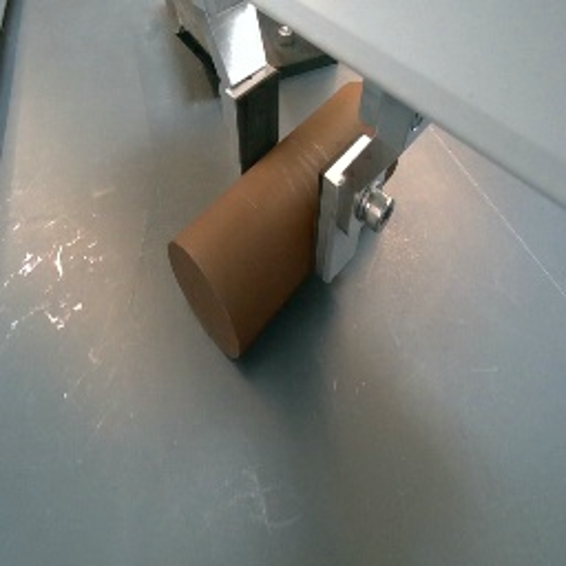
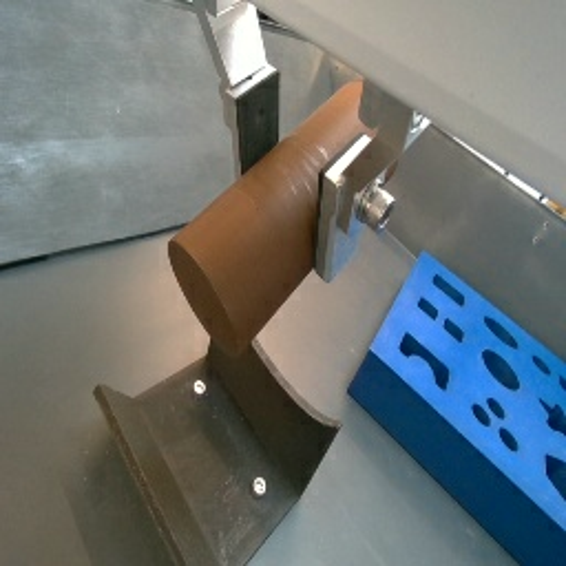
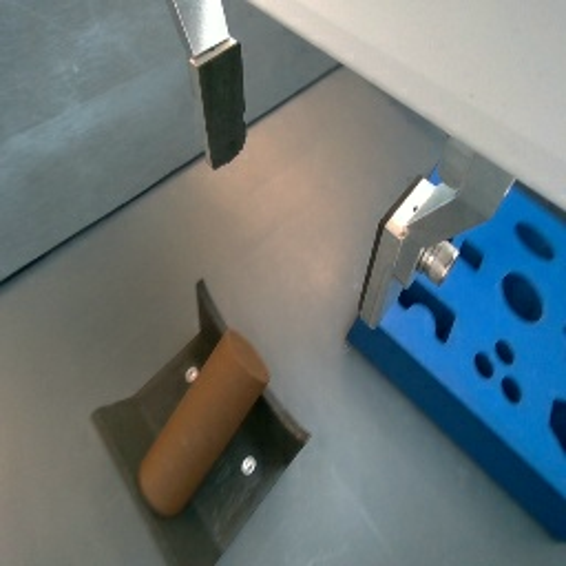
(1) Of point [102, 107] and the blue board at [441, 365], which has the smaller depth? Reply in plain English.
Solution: That would be the blue board at [441, 365].
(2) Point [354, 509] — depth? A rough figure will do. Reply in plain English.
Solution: It's about 290mm away.
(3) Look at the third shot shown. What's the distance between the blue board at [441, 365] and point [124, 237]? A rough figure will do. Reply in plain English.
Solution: Around 319mm, point to point.
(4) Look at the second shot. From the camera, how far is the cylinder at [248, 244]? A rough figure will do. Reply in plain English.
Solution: I'd estimate 121mm.
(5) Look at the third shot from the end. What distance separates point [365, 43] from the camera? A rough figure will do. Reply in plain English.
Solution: The depth is 74mm.
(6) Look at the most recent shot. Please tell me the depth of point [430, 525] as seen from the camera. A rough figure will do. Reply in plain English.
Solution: 295mm from the camera.
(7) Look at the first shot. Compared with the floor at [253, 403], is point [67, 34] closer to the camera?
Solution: nope
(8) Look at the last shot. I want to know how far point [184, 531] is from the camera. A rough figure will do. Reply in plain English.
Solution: Close to 246mm.
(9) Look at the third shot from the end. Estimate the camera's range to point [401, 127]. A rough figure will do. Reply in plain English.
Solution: Depth: 102mm.
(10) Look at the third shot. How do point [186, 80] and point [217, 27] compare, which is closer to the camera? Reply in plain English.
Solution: Point [217, 27] is closest.
